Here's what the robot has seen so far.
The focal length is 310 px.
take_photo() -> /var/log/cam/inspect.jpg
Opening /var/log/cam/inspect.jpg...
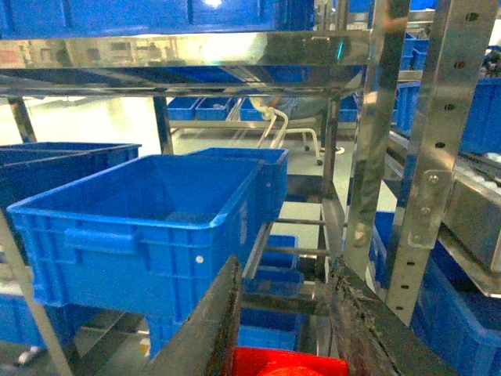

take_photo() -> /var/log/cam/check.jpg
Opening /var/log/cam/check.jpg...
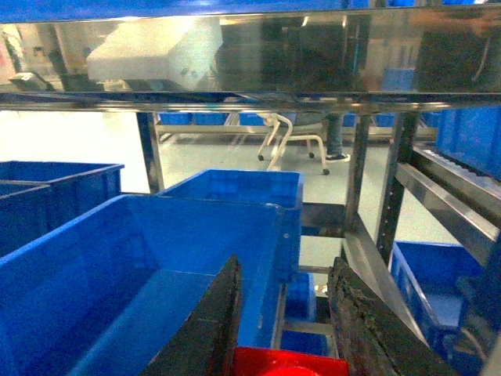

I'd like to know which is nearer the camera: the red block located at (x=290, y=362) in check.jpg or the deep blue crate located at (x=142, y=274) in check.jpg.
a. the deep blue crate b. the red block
b.
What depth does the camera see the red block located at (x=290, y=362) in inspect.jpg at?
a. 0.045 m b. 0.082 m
b.
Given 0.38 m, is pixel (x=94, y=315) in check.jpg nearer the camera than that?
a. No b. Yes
a.
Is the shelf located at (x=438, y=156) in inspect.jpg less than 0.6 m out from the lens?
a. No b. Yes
b.
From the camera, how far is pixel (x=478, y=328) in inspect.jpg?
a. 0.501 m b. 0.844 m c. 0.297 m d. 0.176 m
a.
